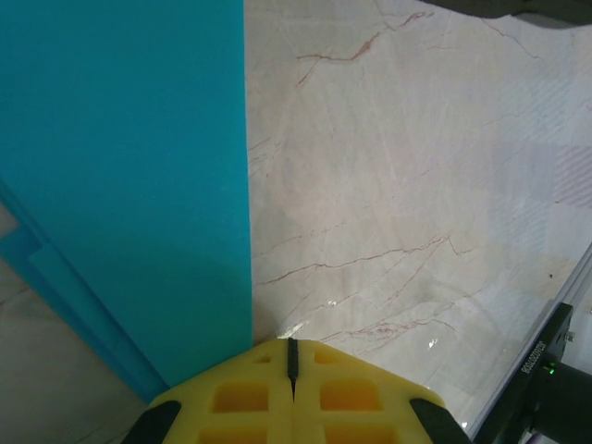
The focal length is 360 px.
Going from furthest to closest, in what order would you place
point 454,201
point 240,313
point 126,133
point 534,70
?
point 534,70 → point 454,201 → point 240,313 → point 126,133

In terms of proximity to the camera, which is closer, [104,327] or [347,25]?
[104,327]

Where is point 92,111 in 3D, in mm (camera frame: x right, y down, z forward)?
(-29, -16, 53)

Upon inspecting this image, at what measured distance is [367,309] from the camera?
118 millimetres

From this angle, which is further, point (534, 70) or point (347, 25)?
point (534, 70)

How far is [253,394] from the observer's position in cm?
7.0

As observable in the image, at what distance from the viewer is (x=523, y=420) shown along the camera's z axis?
28.9cm

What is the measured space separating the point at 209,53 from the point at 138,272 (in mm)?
40

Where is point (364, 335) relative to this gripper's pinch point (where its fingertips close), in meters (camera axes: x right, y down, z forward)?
(0.024, 0.002, 0.028)

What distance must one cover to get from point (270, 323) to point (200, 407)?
0.103ft

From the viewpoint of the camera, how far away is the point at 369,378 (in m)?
0.069

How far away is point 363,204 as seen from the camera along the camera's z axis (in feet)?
0.343

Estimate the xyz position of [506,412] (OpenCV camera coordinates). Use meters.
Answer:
(0.159, 0.139, 0.264)

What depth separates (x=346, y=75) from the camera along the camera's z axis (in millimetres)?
88

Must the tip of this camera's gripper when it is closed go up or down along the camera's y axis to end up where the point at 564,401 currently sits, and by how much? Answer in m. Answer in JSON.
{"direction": "down", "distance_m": 0.105}

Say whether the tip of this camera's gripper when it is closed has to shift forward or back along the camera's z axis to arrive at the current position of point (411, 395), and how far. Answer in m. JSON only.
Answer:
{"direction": "back", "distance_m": 0.030}

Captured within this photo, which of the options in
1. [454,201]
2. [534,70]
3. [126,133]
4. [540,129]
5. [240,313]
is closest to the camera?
[126,133]

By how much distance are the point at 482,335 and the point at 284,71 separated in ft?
0.656

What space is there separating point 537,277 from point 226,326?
27.8 centimetres

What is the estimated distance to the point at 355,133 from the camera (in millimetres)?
95

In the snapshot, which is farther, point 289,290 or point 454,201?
point 454,201

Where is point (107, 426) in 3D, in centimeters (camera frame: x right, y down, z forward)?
(-3.4, 3.8, 6.7)

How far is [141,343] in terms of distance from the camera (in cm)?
6.6

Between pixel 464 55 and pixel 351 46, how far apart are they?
2.39 inches

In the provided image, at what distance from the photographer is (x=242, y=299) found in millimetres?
79

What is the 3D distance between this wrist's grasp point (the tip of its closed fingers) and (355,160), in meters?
0.055
